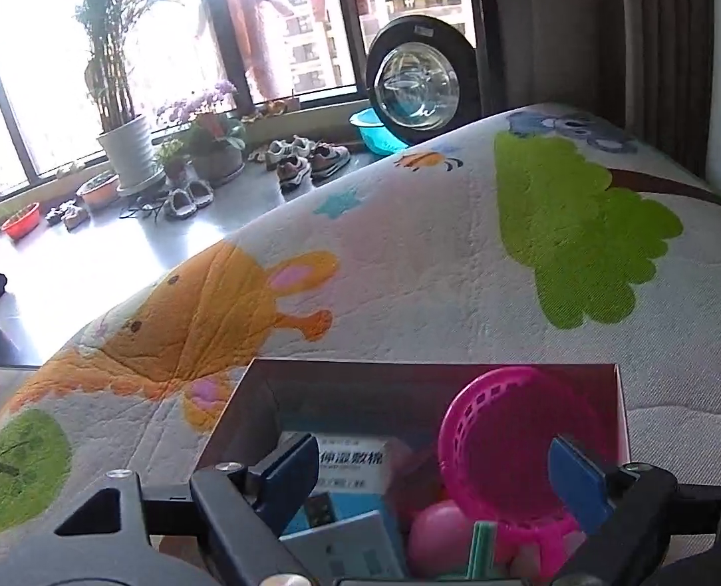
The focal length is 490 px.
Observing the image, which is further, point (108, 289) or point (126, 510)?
point (108, 289)

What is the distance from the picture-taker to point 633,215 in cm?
34.6

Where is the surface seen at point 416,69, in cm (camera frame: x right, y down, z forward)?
(17.3, -78.4, 160.6)

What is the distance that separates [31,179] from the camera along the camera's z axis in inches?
120.74

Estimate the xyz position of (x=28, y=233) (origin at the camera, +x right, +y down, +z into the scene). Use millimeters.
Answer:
(-2307, -428, 2834)

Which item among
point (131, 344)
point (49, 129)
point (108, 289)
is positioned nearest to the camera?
point (131, 344)

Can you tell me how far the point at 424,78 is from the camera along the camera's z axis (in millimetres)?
1617

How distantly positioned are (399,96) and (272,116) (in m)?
0.990

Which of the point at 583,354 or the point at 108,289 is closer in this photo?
the point at 583,354

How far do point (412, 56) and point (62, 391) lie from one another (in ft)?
5.073

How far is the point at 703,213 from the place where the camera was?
0.334m

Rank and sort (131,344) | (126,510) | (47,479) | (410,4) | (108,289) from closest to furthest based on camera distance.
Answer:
(126,510), (47,479), (131,344), (108,289), (410,4)

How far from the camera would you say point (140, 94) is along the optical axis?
2488 mm

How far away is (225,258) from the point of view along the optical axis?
0.461 m

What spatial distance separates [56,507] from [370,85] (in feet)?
5.486

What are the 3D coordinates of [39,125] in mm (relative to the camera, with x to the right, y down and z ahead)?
(-2280, -1171, 2785)

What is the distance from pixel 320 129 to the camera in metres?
2.404

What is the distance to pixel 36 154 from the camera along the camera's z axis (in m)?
2.929

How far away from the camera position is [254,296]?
1.360 feet

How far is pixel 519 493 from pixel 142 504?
168 mm

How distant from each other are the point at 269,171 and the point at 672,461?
2239 mm

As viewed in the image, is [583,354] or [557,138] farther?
[557,138]

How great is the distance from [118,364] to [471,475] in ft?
1.130
